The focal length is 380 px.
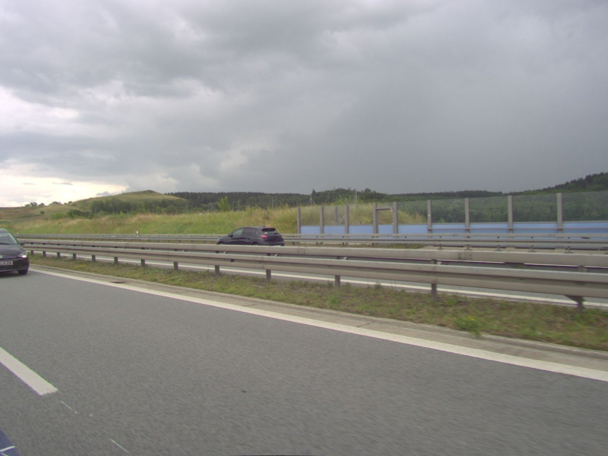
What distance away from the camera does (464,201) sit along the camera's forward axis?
20.6m

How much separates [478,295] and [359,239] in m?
15.3

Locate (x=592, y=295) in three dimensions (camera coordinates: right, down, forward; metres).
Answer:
(3.74, 0.85, 5.22)

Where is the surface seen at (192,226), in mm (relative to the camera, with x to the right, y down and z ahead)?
(-11944, -189, 39629)

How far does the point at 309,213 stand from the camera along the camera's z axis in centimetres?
3121

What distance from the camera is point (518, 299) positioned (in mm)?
6548

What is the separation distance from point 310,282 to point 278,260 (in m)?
1.32

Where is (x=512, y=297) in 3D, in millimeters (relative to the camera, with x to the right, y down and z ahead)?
(3758, 1226, 7149)

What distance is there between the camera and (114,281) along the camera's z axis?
11.3 meters

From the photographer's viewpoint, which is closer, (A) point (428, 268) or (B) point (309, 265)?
(A) point (428, 268)

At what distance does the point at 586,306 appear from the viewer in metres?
6.26

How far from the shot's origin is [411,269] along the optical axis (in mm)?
6625

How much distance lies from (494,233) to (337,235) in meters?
9.30

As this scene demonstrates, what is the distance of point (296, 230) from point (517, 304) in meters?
23.9

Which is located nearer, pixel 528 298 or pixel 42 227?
pixel 528 298

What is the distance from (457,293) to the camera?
23.4ft

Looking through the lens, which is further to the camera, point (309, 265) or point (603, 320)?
point (309, 265)

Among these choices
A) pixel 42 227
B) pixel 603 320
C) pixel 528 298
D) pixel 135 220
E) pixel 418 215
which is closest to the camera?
pixel 603 320

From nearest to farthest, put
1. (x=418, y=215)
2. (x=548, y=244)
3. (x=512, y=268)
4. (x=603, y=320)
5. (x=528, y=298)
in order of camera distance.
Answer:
1. (x=603, y=320)
2. (x=512, y=268)
3. (x=528, y=298)
4. (x=548, y=244)
5. (x=418, y=215)

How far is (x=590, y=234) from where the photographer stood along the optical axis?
16.9 m

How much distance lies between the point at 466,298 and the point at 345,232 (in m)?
18.2

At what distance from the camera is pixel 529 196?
1885 centimetres

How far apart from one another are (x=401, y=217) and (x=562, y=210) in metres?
9.92
